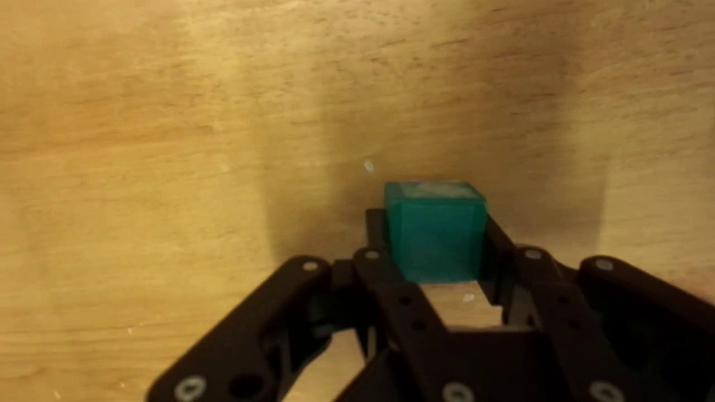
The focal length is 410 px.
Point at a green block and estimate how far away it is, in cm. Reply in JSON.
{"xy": [438, 240], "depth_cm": 14.4}
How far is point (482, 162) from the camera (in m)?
0.16
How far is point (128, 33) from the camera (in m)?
0.16
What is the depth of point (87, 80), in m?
0.16
